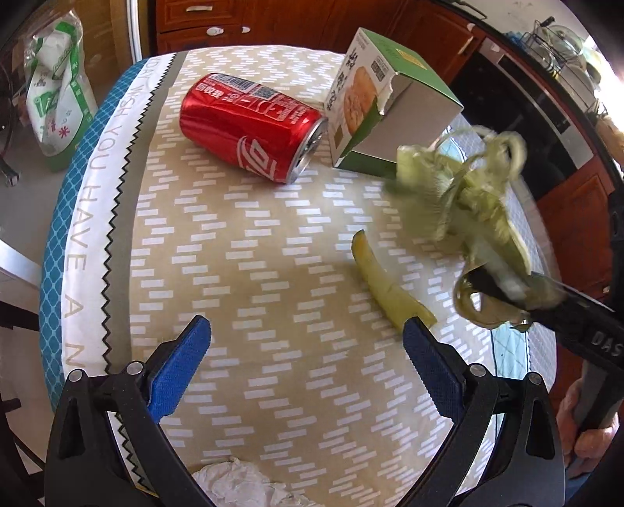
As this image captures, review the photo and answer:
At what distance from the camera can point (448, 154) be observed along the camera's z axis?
24.0cm

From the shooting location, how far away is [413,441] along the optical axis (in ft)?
0.390

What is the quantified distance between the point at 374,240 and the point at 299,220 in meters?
0.056

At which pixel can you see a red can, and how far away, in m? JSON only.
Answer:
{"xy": [249, 127], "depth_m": 0.123}

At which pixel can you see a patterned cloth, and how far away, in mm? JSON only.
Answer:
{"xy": [272, 390], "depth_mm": 117}

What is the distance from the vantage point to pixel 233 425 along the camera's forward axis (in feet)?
0.342

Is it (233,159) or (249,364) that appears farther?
(233,159)

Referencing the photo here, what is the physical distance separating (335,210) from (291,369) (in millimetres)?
109

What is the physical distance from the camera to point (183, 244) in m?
0.134

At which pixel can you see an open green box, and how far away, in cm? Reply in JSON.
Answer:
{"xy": [390, 116], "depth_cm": 12.9}

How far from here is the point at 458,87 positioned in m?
0.630

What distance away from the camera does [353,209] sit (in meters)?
0.172

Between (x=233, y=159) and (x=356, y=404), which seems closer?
(x=356, y=404)

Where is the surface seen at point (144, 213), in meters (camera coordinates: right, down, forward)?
(-0.108, -0.028, 0.134)

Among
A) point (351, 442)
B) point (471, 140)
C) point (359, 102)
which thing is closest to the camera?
point (351, 442)

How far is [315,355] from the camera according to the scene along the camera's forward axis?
130 mm

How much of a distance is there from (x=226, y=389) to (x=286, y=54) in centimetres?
37.4

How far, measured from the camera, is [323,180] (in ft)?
0.575

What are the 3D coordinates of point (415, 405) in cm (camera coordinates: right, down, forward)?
(7.6, 10.4, 12.9)

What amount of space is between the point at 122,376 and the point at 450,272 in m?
0.221
